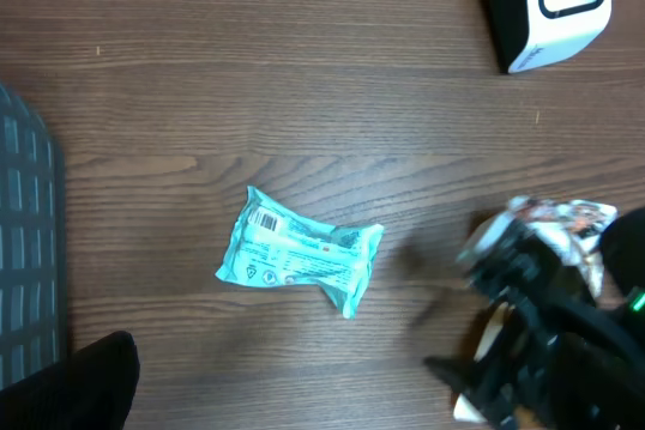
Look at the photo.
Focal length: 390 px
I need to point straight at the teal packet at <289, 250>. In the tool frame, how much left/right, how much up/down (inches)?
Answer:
1.6 left / 3.8 down
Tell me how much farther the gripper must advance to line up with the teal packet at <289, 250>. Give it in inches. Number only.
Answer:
8.3
